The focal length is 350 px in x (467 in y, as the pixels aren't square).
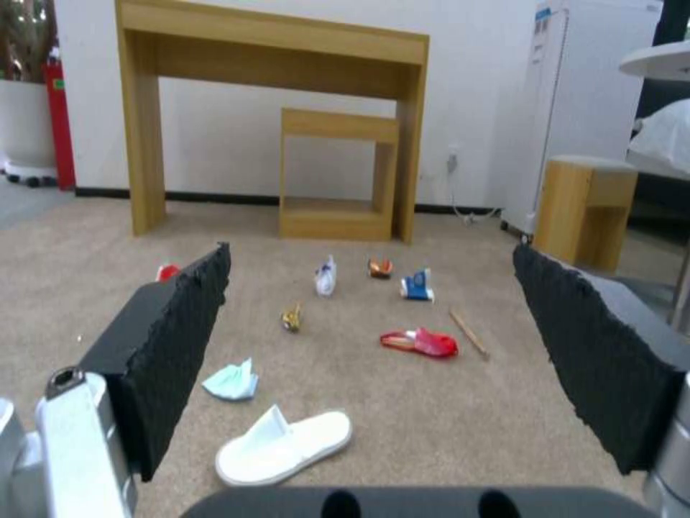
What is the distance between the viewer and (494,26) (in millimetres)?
2246

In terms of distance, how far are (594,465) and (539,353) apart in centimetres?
35.7

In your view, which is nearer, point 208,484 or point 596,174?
point 208,484

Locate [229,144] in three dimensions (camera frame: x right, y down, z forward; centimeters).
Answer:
(-73.2, -53.7, 214.0)

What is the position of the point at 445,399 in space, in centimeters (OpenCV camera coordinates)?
(23.9, 25.5, 82.6)

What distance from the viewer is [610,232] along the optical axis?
169.0 cm

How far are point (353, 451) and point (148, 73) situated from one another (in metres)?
1.663

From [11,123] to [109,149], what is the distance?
1.975ft

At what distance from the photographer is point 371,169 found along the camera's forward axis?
2304 millimetres

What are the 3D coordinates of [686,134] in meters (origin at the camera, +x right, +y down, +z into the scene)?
(2.192, -0.604, 2.199)

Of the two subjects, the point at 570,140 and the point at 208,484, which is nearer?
the point at 208,484

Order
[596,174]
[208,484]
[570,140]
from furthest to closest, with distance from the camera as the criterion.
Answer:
[570,140] → [596,174] → [208,484]

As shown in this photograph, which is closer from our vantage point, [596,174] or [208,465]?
[208,465]

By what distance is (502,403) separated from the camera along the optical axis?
0.834 metres

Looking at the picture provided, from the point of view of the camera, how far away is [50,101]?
2020mm

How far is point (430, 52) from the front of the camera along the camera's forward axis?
2.217 metres

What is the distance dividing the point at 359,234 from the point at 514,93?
4.777 ft

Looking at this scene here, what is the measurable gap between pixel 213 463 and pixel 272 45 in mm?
1330

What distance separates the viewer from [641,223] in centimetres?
280.4

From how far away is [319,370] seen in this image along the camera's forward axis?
87.6cm

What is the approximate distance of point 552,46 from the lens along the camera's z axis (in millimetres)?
1819

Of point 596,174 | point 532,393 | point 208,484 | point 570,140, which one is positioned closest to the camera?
point 208,484

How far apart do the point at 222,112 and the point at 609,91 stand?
2217 mm
